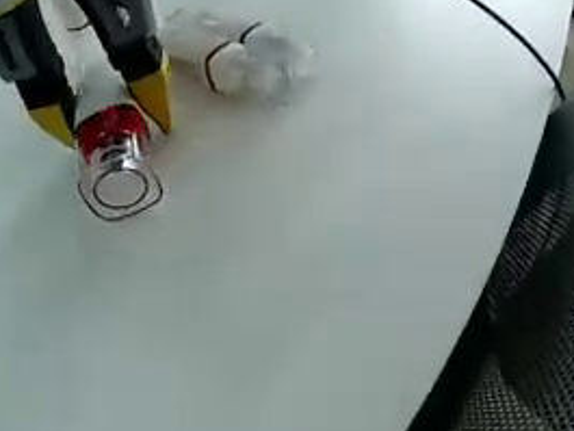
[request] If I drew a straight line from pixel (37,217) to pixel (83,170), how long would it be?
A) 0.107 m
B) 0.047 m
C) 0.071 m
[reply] B
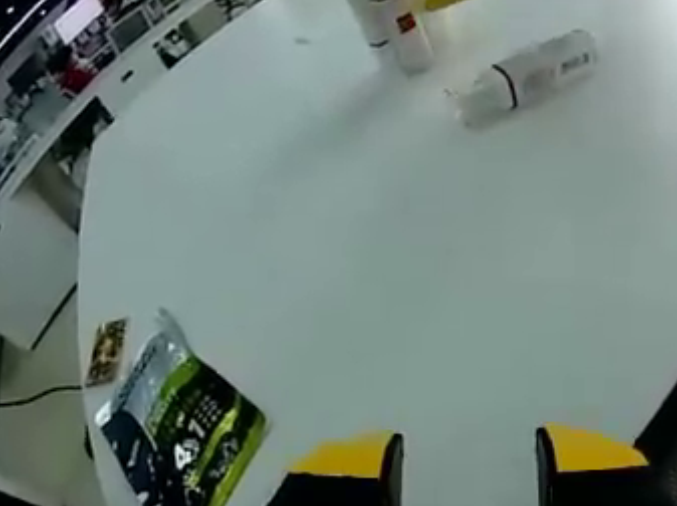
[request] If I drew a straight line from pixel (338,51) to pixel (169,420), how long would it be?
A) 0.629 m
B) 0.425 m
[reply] B
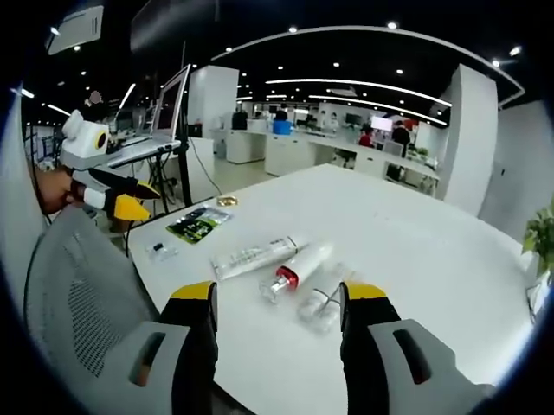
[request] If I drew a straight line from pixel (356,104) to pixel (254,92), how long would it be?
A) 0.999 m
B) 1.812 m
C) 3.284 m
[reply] C
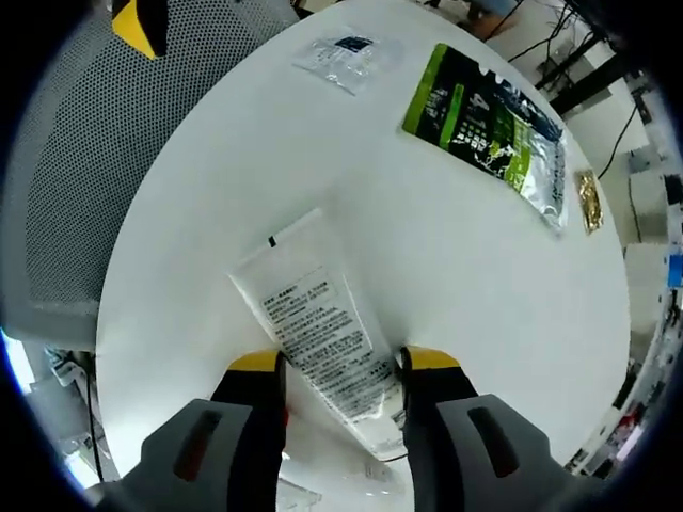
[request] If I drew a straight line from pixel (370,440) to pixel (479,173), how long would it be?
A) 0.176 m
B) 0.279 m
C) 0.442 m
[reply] A
